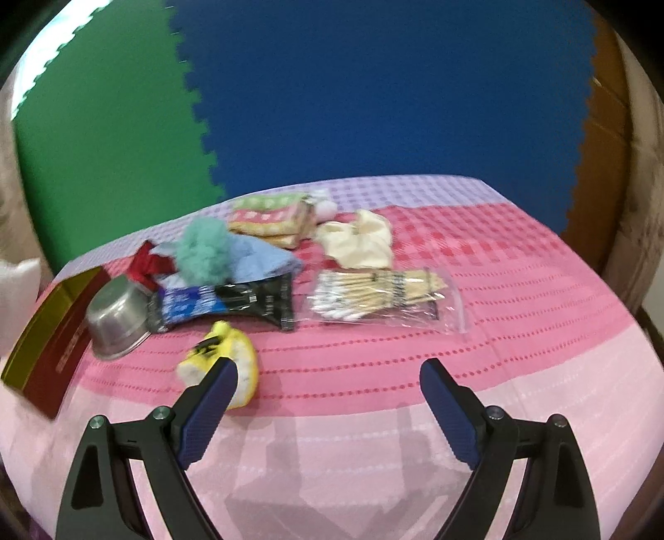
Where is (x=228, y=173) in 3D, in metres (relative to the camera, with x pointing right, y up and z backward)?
(-0.205, 0.232, -0.467)

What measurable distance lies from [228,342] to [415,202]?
1.094 feet

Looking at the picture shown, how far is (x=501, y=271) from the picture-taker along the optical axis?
0.20 metres

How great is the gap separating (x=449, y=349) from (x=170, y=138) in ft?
1.98

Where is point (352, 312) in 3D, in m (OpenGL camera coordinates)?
(0.018, -0.019, -0.178)

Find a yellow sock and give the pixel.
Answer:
(233,353)

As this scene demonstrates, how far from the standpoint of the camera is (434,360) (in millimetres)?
99

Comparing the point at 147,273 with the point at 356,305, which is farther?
the point at 147,273

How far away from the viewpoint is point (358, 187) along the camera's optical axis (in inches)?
16.74

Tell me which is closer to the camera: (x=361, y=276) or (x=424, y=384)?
(x=424, y=384)

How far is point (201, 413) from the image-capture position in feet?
0.23

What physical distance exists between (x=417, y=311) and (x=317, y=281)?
0.272ft

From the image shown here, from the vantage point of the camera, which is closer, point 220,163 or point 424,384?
point 424,384

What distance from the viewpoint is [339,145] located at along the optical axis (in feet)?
1.46

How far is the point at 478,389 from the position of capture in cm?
12.6

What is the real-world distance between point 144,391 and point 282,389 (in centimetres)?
12.1

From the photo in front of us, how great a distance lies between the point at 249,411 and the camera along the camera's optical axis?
0.14m

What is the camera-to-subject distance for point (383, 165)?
0.47 metres
